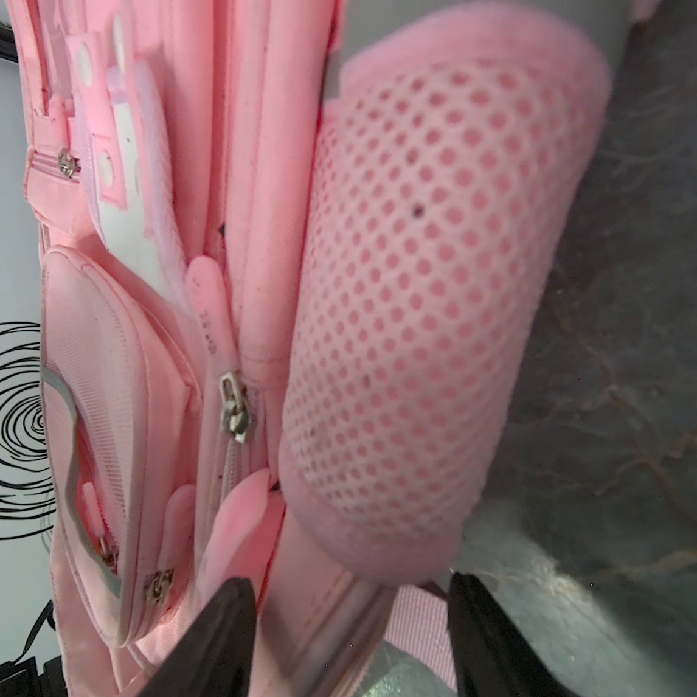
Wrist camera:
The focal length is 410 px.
[request] Exercise: find the lateral displacement from the fingertips to the bag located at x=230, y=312. Report lengths in cm.
[reply] 2.8 left
[request] The pink strap located at x=416, y=629, left of the hand or right of it?
[reply] right
[request] Is the gripper to the left of the zip slider located at x=234, y=416 in the image? True or false?
[reply] False.
[request] What advance is still needed to bring the fingertips level with the zip slider located at x=234, y=416 in cm?
[reply] 2.8
[request] wrist view, how much up or down to line the jaws with the pink strap located at x=416, y=629 in cm?
[reply] 4.7 down
